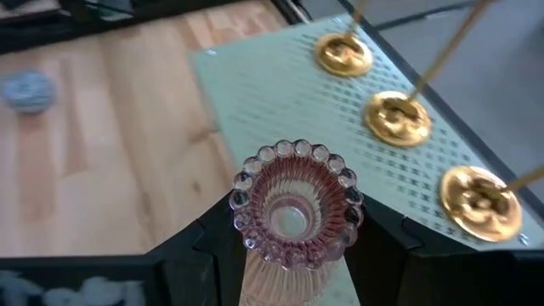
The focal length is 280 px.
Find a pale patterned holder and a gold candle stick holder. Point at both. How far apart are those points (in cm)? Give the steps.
Pale patterned holder: pixel (295, 201), depth ≈ 8.8 cm
Gold candle stick holder: pixel (397, 120), depth ≈ 26.2 cm
Offset across the image ≈ 12.2 cm
Depth offset = 26.2 - 8.8 = 17.4 cm
Straight-line distance = √(offset across the image² + depth offset²) = √(12.2² + 17.4²) = 21.3 cm
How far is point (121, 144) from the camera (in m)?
0.397
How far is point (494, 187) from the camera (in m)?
0.222
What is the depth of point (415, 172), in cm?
24.7
